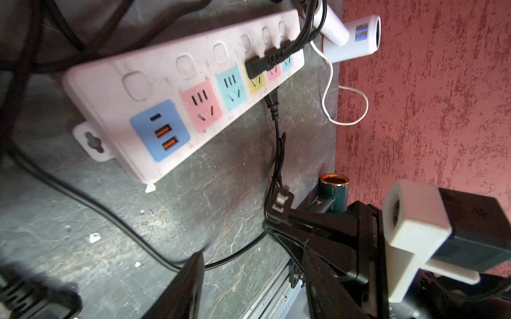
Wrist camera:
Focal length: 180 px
Tell me the along-axis distance from the gripper's tips to the power strip at (157,97). (in metres) Use a full sentence.
In the pointing direction, the distance still to close between the jaws and the power strip at (157,97) is 0.072 m.
Do you need to move left to be aligned with the power strip at (157,97)?
Yes
in gripper-cam coordinates, is the power strip at (157,97) an up move or a down move? Use a full sentence.
The gripper, to aim squarely at the power strip at (157,97), must move in the image up.
